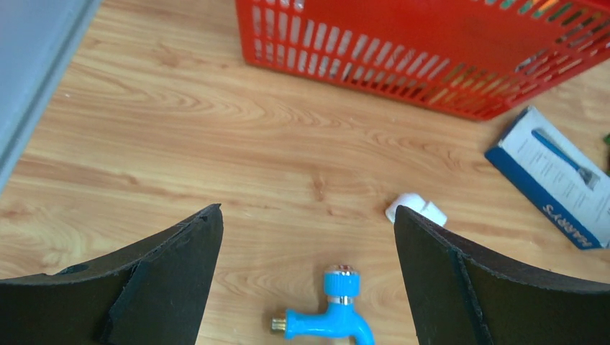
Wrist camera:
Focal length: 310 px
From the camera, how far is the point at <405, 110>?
Depth: 45.8 cm.
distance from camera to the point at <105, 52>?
It's roughly 38.8 cm from the lens.
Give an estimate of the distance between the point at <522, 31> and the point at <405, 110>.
Around 17.4 cm.
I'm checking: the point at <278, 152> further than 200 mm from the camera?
yes
